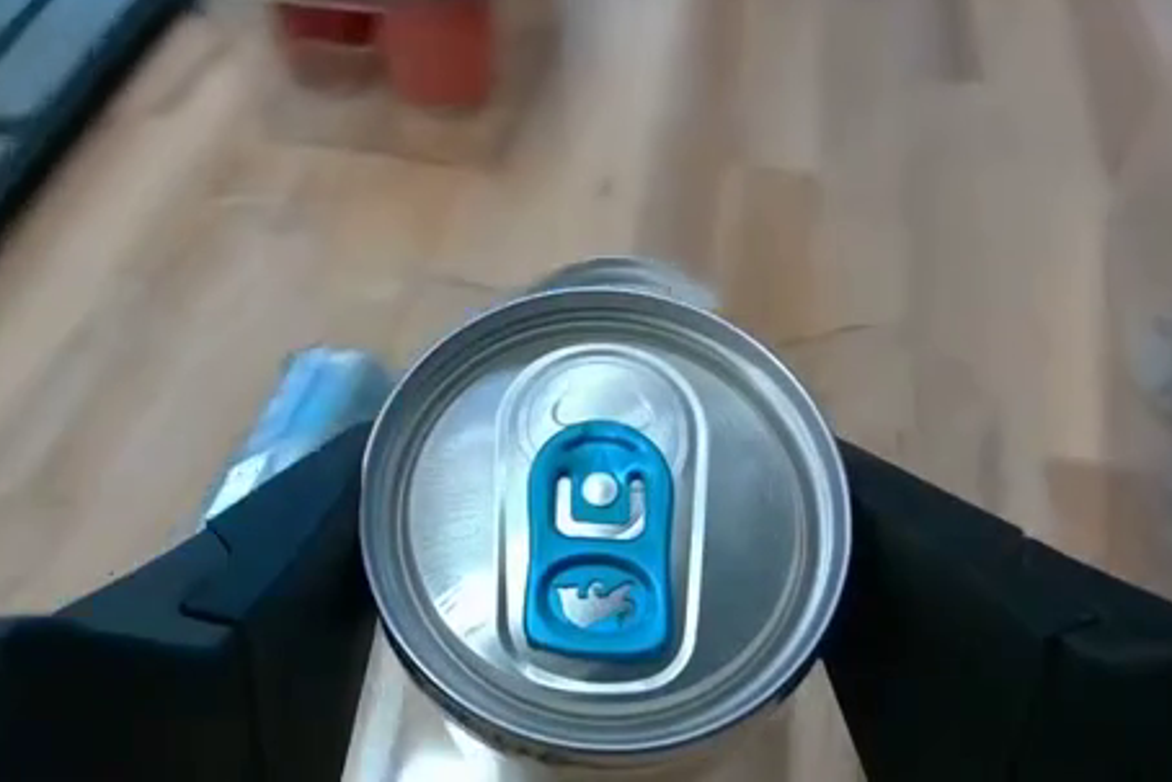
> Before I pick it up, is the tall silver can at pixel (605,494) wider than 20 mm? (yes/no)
yes
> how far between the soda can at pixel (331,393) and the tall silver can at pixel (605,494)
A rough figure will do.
It's about 215 mm.
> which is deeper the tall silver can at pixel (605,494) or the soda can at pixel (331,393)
The soda can is the more distant one.
